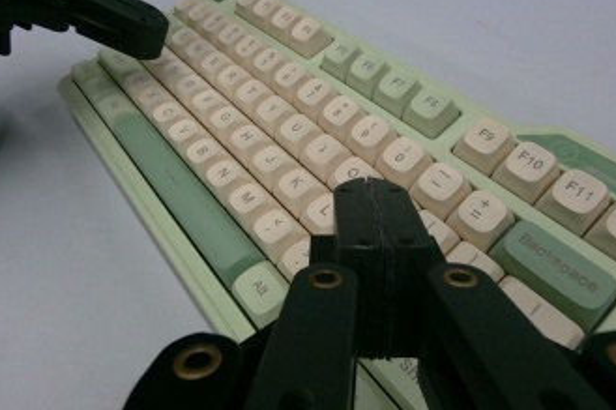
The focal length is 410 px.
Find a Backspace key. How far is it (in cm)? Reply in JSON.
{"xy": [557, 261], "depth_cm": 12.9}
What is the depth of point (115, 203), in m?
0.215
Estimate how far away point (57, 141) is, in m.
0.251
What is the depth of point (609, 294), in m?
0.120
